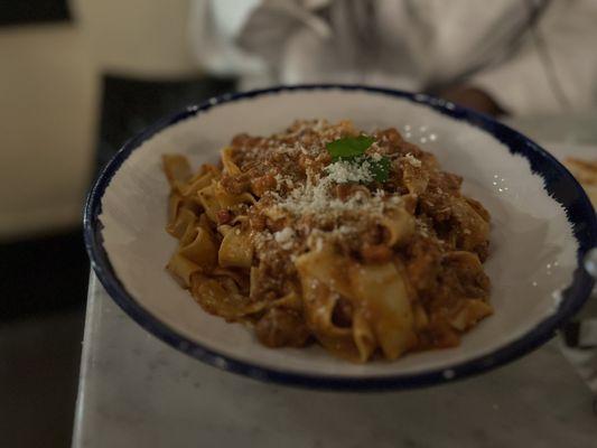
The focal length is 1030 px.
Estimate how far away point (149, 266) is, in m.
0.500
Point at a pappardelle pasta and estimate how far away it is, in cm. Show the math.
Pixel: (332, 241)
Opposite edges: (168, 207), (488, 279)
Size in pixels = √((488 - 168)² + (279 - 207)²) = 328 px
True size ≈ 15.9 cm
Depth = focal length × true size / size in pixels = 1030 × 15.9 / 328 = 49.9 cm
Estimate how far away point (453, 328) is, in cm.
47.3
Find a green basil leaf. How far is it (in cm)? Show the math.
Pixel: (348, 147)
Opposite edges: (328, 151), (374, 140)
Size in pixels = √((374 - 328)² + (151 - 140)²) = 47 px
True size ≈ 2.4 cm
Depth = focal length × true size / size in pixels = 1030 × 2.4 / 47 = 52.6 cm
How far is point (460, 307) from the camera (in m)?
0.480
